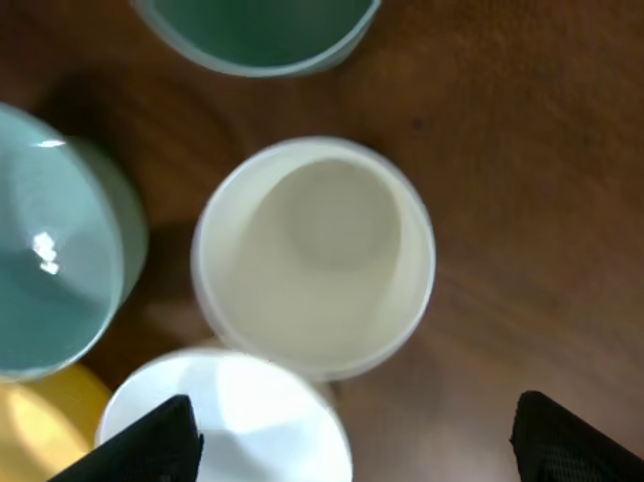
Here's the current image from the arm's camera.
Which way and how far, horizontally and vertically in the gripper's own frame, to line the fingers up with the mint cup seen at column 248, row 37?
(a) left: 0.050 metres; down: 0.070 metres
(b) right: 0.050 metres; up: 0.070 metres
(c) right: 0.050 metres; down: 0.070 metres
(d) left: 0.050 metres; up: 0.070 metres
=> d
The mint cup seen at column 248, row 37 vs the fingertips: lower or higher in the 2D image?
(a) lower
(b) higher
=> b
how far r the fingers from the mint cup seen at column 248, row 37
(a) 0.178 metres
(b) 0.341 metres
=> a
